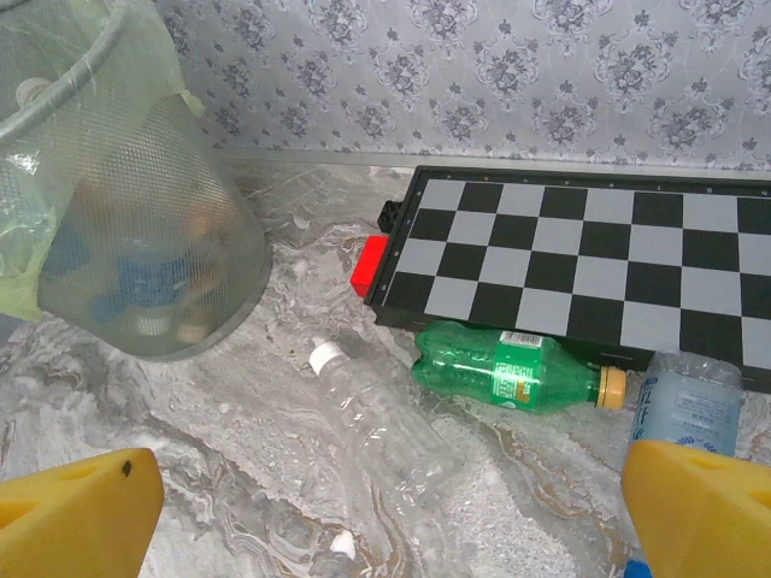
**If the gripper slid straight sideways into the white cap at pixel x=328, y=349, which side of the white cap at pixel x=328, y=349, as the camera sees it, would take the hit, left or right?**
right

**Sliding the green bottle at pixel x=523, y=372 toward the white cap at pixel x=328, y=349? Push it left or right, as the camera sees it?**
left

